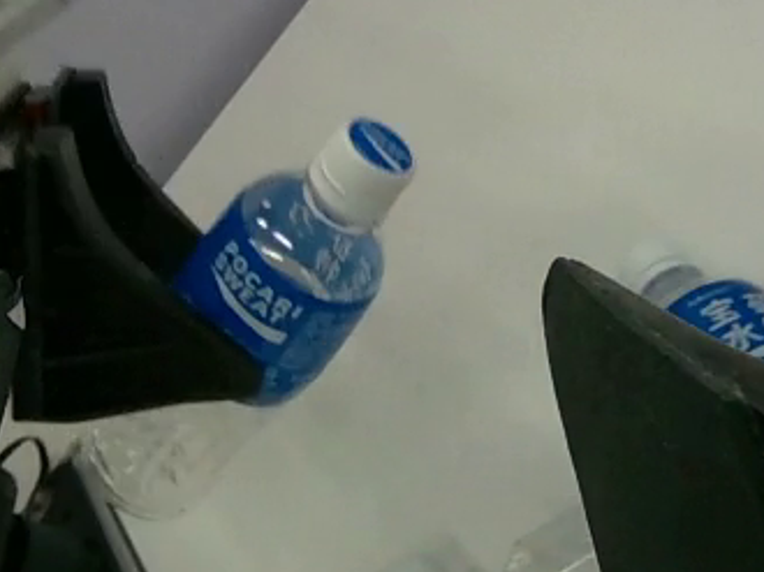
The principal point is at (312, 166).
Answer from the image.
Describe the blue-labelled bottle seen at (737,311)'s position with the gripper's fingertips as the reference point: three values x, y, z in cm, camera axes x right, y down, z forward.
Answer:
(17.8, 4.0, 22.0)
